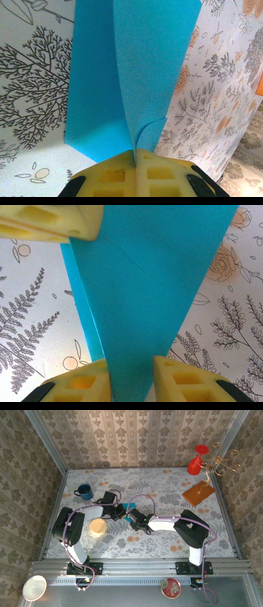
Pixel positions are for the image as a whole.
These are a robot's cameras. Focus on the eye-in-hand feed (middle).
Q1. Sighting down the gripper, is the paper at [152, 287] within 30 mm of that line?
A1. nope

